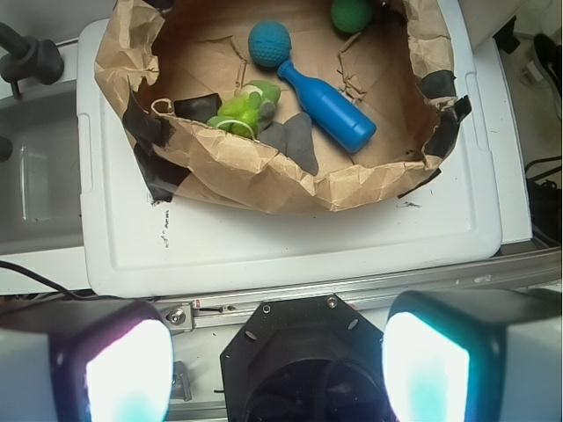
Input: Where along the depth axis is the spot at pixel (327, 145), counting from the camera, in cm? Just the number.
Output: 27.5
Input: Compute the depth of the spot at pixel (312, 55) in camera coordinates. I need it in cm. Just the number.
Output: 28.9
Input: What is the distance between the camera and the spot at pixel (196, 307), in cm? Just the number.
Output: 28.0
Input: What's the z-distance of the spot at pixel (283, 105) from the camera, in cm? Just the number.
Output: 28.1
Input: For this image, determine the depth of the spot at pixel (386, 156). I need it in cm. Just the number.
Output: 27.4
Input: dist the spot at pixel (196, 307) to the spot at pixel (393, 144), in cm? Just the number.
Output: 24.7
